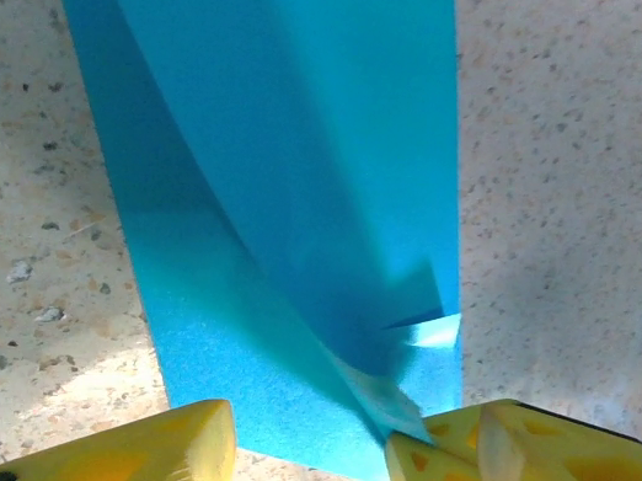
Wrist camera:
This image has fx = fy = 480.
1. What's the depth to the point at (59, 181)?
It's about 9.8 centimeters away.
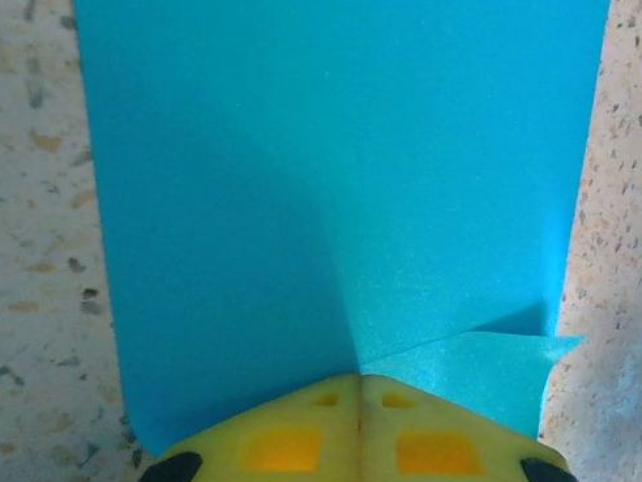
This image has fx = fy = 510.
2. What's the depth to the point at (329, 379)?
It's about 8.8 centimeters away.
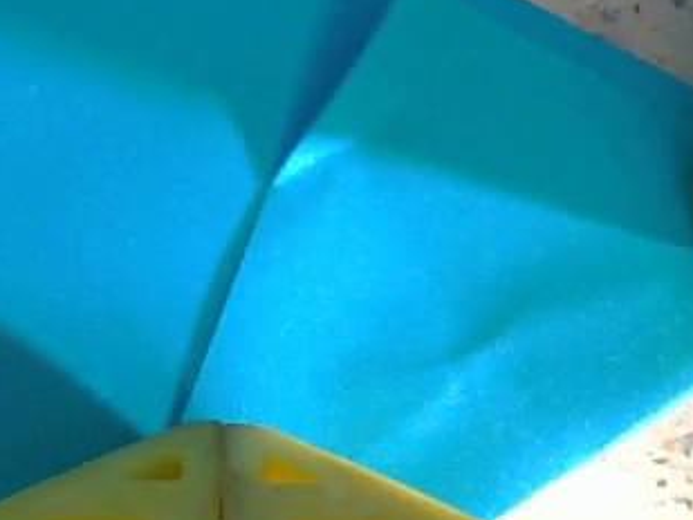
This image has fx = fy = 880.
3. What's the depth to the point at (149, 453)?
It's about 8.4 centimeters away.
